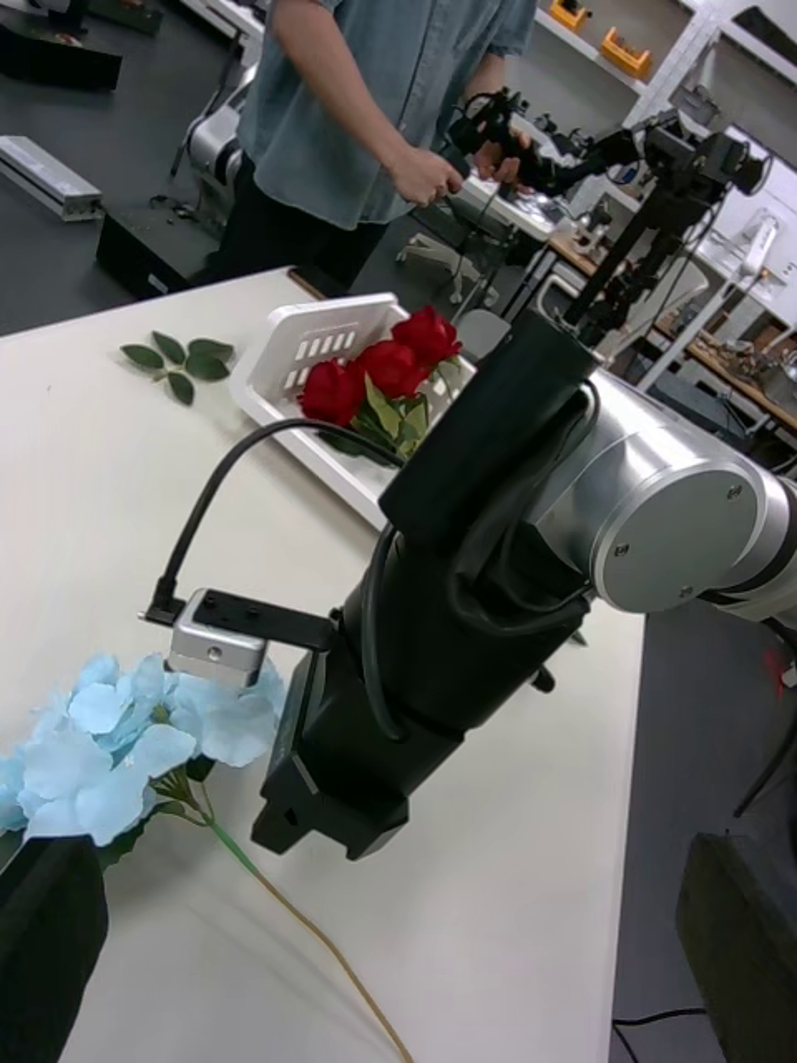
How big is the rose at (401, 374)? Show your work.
Actual span ~ 7.4 cm
Edges: (371, 346), (418, 390)
Apparent span = sqrt((418 - 371)**2 + (390 - 346)**2) = 64 px
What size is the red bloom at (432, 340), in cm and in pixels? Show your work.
Actual span ~ 6.4 cm
Edges: (410, 319), (449, 357)
Apparent span = sqrt((449 - 410)**2 + (357 - 319)**2) = 54 px
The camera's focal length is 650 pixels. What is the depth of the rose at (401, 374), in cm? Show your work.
Distance = focal length * actual span / apparent span = 650 * 7.4 / 64 = 75.2 cm
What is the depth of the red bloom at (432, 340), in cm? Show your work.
Distance = focal length * actual span / apparent span = 650 * 6.4 / 54 = 77.0 cm
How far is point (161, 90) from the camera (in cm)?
389.9
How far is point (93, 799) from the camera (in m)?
0.309
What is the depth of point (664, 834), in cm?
167.8
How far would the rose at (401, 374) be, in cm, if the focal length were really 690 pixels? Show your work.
Distance = focal length * actual span / apparent span = 690 * 7.4 / 64 = 79.8 cm
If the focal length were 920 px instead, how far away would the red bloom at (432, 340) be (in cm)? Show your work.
Distance = focal length * actual span / apparent span = 920 * 6.4 / 54 = 109.0 cm
